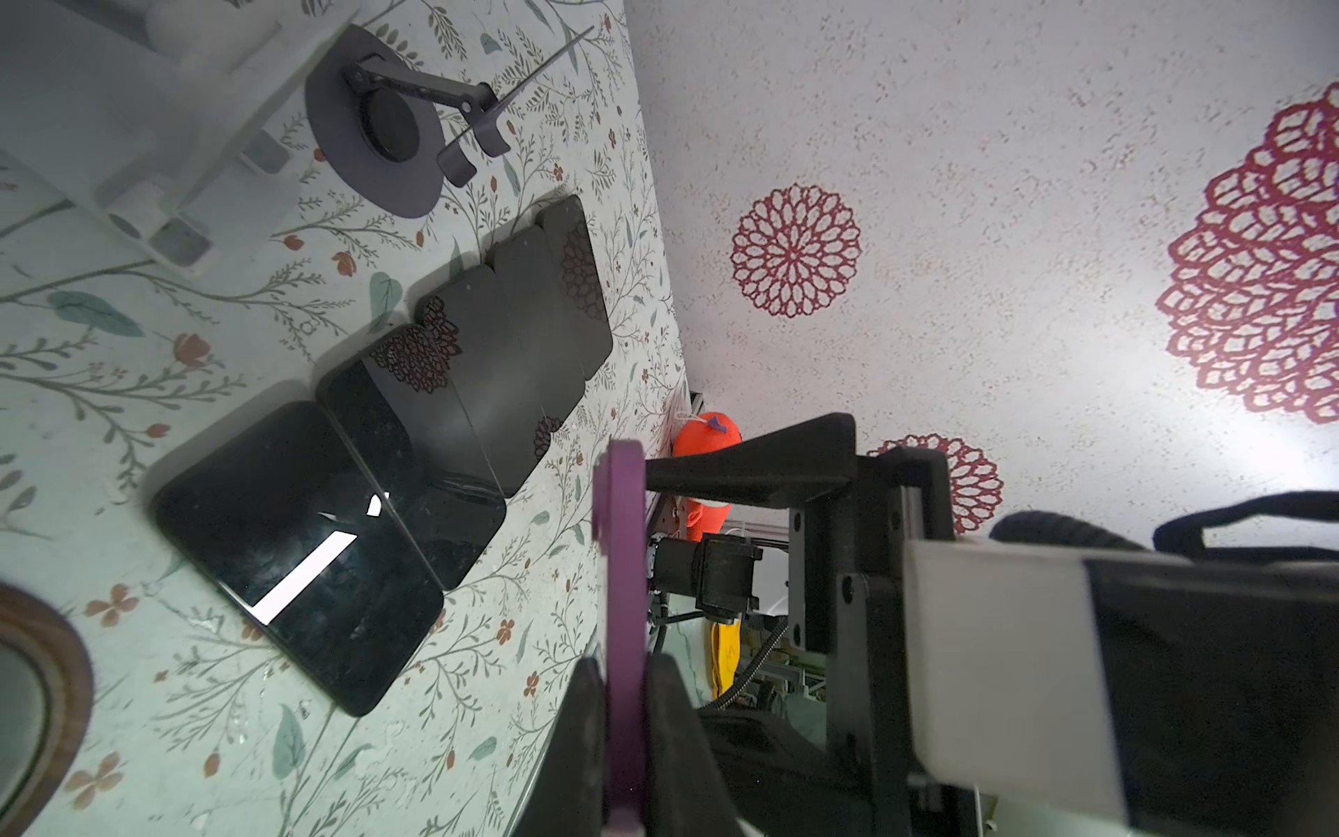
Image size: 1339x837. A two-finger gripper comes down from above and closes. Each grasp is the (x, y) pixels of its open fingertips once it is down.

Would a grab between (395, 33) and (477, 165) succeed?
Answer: Yes

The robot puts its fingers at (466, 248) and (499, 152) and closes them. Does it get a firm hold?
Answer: No

